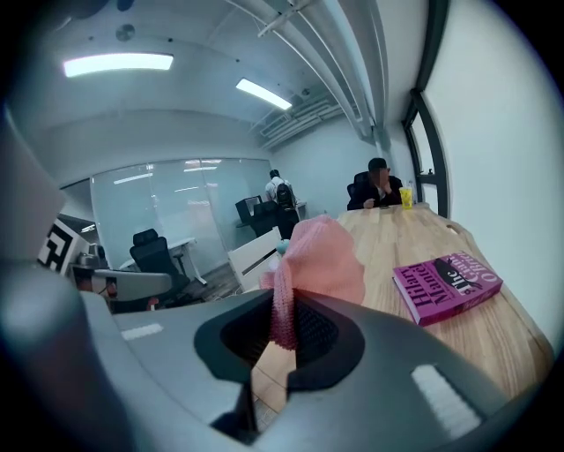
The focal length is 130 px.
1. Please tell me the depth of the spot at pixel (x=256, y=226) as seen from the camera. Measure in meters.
1.62
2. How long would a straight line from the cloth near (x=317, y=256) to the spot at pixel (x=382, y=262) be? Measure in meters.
0.40
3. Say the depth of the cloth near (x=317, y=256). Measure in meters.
0.10
